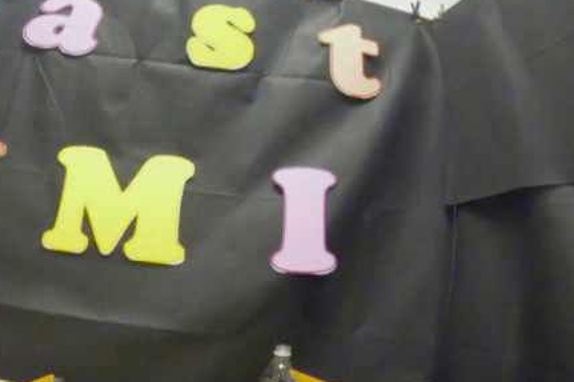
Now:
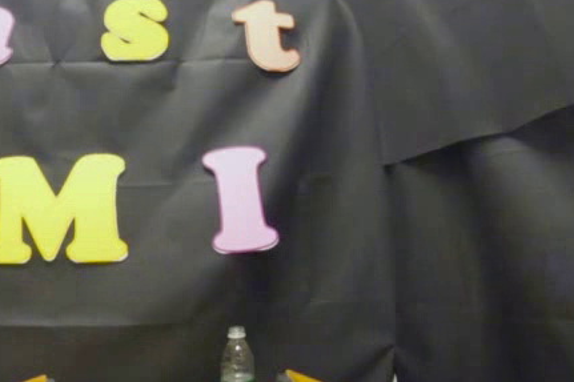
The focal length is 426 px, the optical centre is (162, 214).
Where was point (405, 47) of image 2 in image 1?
[483, 87]
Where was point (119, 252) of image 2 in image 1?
[176, 256]
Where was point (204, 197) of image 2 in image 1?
[269, 213]
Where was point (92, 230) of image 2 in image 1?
[152, 231]
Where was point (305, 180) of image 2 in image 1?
[370, 210]
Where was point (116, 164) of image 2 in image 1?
[186, 168]
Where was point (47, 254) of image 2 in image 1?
[103, 248]
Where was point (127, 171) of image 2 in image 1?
[195, 176]
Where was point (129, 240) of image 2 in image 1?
[188, 245]
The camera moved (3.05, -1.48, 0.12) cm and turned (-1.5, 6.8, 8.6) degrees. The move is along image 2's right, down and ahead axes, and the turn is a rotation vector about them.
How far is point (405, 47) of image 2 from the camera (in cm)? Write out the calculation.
Same point in image 1: (483, 87)
Lens distortion: too large to triangulate
Depth ≈ 95.0 cm
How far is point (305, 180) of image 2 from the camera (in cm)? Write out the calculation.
Same point in image 1: (370, 210)
Lens distortion: too large to triangulate
Depth ≈ 107.3 cm
